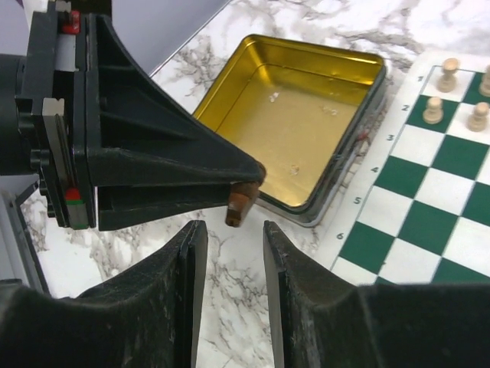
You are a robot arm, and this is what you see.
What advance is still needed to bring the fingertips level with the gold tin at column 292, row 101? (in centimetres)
24.5 centimetres
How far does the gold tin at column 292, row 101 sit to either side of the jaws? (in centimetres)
right 6.0 centimetres
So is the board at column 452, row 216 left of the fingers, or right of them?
right
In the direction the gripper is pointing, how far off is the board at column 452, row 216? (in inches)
3.0 inches
